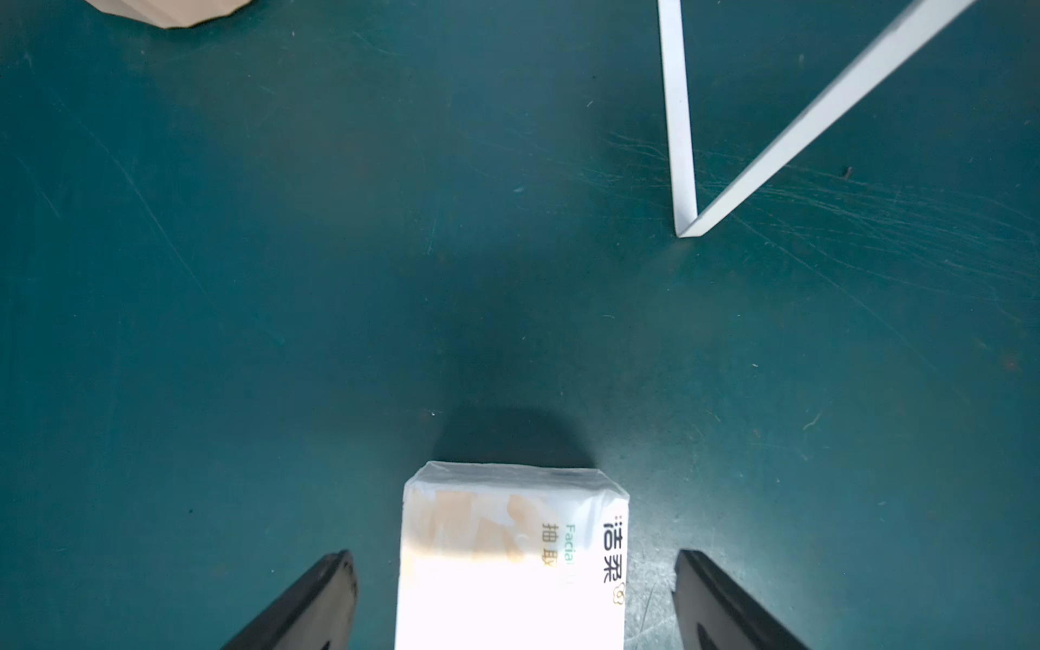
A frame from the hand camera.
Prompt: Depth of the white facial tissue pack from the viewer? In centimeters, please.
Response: 13cm, roughly.

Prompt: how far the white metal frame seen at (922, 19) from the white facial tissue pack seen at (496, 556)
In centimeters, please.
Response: It comes to 16cm.

